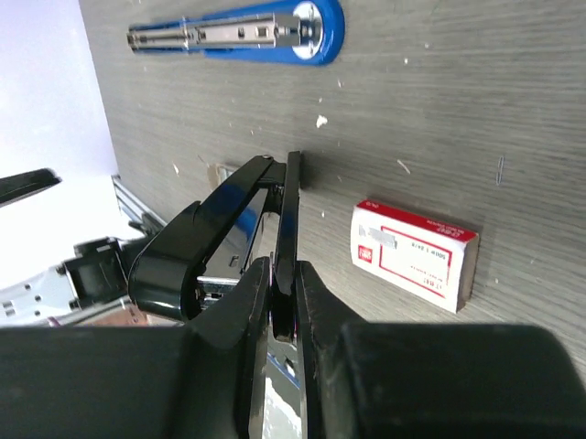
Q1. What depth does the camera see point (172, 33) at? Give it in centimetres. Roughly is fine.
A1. 30 centimetres

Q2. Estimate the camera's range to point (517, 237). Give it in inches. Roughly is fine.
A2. 6 inches

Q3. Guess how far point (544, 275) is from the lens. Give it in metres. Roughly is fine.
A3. 0.15 metres

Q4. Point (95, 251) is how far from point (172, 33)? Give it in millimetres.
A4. 310 millimetres

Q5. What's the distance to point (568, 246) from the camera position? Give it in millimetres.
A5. 138 millimetres

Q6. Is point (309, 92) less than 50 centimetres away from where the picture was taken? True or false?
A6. True

